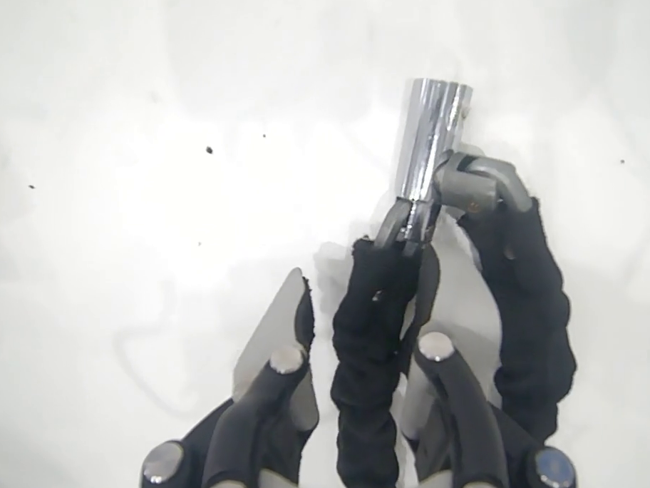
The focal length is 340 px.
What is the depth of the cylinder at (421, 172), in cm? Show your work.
Actual size ≈ 5.1 cm
Opposite edges: (406, 240), (443, 81)
Apparent size = √((443 - 406)² + (240 - 81)²) = 163 px
Distance = focal length × actual size / apparent size = 340 × 5.1 / 163 = 10.6 cm
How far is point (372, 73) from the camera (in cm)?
11.1
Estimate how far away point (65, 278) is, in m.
0.157
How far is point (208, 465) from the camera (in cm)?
6.8
